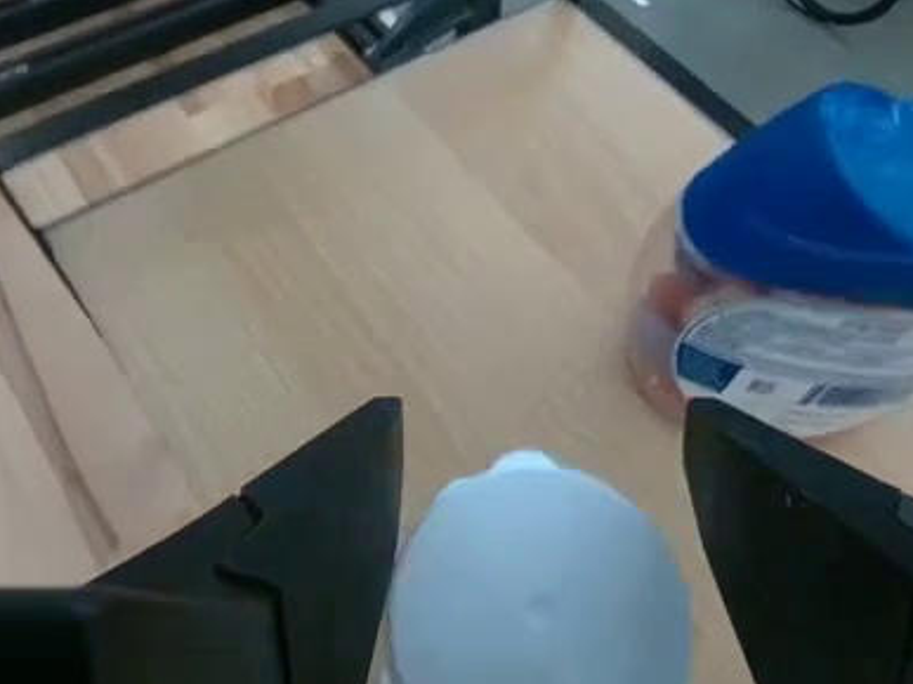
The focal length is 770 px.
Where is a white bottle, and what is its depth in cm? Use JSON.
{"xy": [534, 571], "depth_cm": 8.5}
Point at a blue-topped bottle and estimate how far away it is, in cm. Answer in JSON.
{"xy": [864, 241], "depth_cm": 13.0}
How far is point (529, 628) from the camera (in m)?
0.083
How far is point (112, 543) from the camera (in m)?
0.313
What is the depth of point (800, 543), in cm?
7.6
